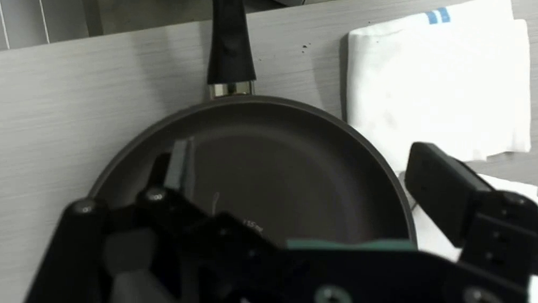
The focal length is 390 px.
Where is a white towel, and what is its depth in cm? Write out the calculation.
Pixel: (439, 61)
Opposite edges: (347, 96), (529, 72)
Size in the image = sqrt((529 - 347)**2 + (96 - 72)**2) = 184 px
True size ~ 19.7 cm
Distance from the camera = focal length * true size / size in the image = 390 * 19.7 / 184 = 41.8 cm
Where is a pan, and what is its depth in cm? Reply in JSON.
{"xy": [292, 172], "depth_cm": 40.2}
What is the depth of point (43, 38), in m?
0.748
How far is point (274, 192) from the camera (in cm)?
40.3
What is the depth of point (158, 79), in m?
0.396
